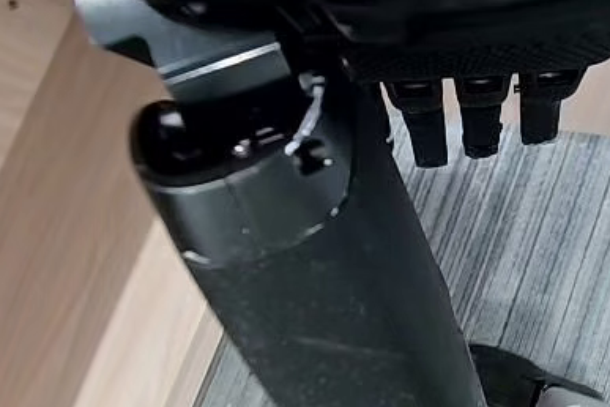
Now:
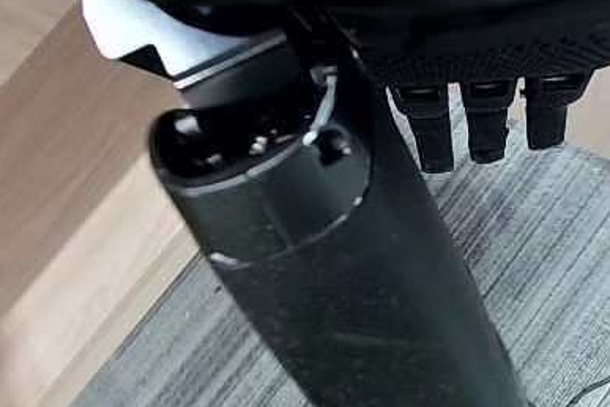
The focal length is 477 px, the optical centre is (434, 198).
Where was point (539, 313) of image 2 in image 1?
[572, 299]
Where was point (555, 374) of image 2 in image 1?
[605, 354]
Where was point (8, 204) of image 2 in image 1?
[17, 354]
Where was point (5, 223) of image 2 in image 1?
[20, 373]
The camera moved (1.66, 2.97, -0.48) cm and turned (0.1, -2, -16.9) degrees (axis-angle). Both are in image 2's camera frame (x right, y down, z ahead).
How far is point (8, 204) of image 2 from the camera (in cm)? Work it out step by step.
Same point in image 1: (17, 354)
Lens distortion: small
Without the rotation = (17, 354) rotated by (-0.1, 2, 16.9) degrees = (19, 228)
Parallax in y = 228 − 204 = 24 px
Pixels from centre = 228 − 198 = 30 px
Depth = (focal length × move down − pixels from centre × move ahead) / parallax = (477 × 2.97 − 30 × (-0.48)) / 24 = (1416.69 − (-14.4)) / 24 = 1431.09 / 24 = 59.6 cm
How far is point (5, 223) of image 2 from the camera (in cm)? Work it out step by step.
Same point in image 1: (20, 373)
Lens distortion: small
Without the rotation = (20, 373) rotated by (-0.1, 2, 16.9) degrees = (16, 247)
Parallax in y = 247 − 223 = 24 px
Pixels from centre = 247 − 198 = 49 px
Depth = (focal length × move down − pixels from centre × move ahead) / parallax = (477 × 2.97 − 49 × (-0.48)) / 24 = (1416.69 − (-23.52)) / 24 = 1440.21 / 24 = 60.0 cm
